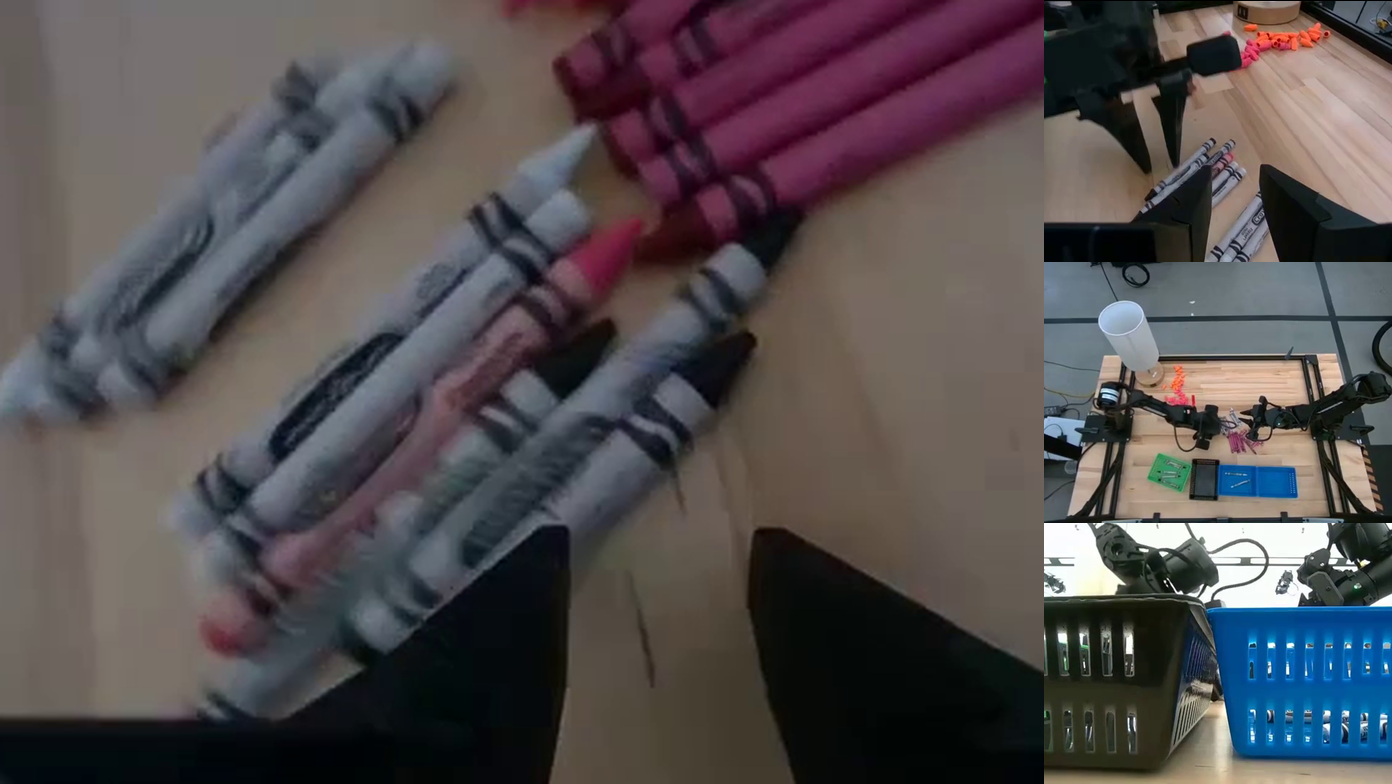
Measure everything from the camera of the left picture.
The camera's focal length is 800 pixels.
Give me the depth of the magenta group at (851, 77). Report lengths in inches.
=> around 5 inches
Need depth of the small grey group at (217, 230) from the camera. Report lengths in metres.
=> around 0.14 metres
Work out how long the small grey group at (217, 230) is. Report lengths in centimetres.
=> around 9 centimetres
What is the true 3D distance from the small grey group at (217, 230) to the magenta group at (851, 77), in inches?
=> around 4 inches
